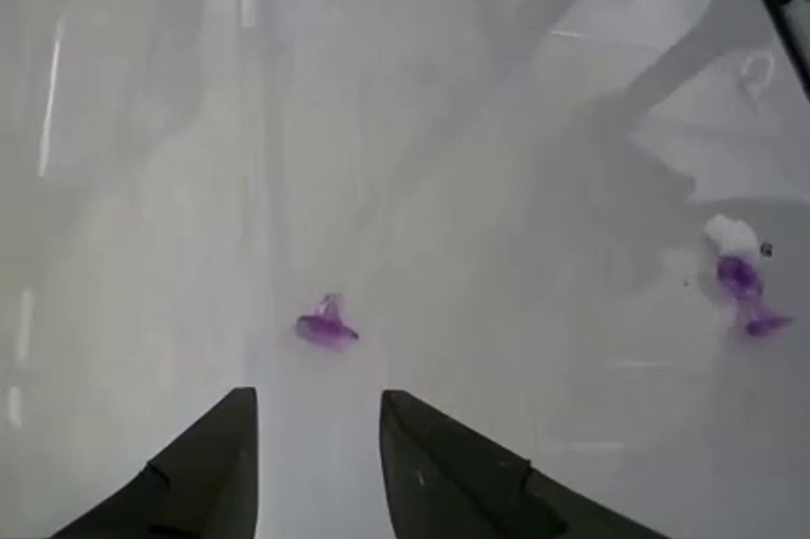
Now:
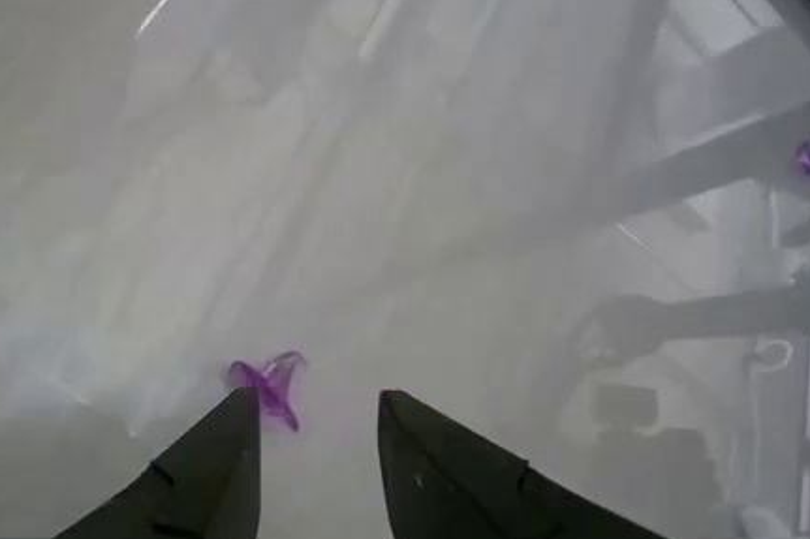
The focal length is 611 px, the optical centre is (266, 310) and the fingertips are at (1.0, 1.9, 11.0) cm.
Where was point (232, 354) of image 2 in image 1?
[289, 310]
